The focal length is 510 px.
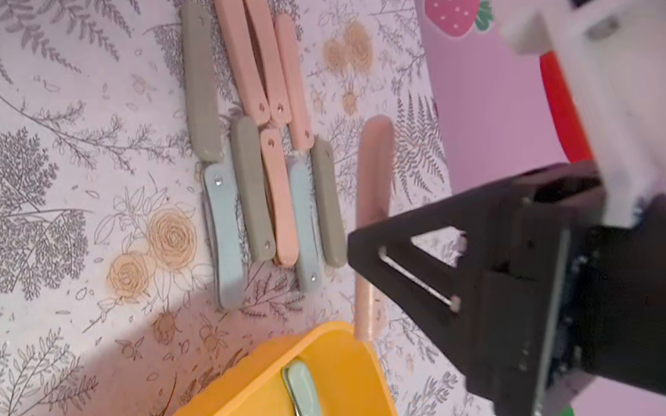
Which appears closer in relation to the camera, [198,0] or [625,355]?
[625,355]

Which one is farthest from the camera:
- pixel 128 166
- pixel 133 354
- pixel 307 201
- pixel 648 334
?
pixel 307 201

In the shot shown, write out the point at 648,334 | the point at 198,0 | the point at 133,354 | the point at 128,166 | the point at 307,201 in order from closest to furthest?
the point at 648,334, the point at 133,354, the point at 128,166, the point at 198,0, the point at 307,201

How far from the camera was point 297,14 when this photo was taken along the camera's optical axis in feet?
1.50

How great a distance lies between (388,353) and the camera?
482mm

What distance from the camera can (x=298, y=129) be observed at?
423 millimetres

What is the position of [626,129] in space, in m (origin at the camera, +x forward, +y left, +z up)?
(0.167, -0.078, 0.018)

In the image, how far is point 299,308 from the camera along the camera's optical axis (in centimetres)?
40.5

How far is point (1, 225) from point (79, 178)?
54mm

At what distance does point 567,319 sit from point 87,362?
0.24 meters

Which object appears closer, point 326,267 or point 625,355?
point 625,355

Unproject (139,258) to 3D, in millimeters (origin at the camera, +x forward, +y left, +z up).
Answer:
(304, 123, -29)

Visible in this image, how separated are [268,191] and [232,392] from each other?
0.16 metres

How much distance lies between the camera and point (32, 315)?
0.811 ft

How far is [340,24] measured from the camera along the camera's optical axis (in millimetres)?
502

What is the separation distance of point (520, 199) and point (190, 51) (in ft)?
0.84

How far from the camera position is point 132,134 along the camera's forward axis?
0.32m

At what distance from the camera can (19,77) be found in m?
0.27

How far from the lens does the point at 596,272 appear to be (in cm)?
17.1

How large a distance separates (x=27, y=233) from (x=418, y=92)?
1.415 ft

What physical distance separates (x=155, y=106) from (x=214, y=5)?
0.315ft

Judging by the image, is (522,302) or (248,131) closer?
(522,302)

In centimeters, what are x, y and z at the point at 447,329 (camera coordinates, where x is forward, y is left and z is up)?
(20.0, -4.1, -4.4)
